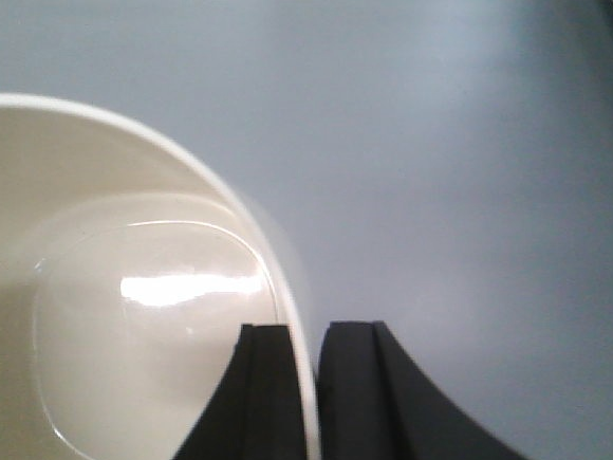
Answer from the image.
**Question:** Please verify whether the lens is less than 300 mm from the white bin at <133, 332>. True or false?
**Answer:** true

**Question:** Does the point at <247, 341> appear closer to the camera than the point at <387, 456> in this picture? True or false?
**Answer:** false

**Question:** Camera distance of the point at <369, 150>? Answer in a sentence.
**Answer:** The point at <369, 150> has a depth from the camera of 1379 mm.

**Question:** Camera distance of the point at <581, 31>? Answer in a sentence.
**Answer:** The depth of the point at <581, 31> is 1651 mm.

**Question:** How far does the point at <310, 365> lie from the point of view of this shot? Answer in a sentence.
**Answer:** Along the camera's viewing axis, the point at <310, 365> is 99 mm out.

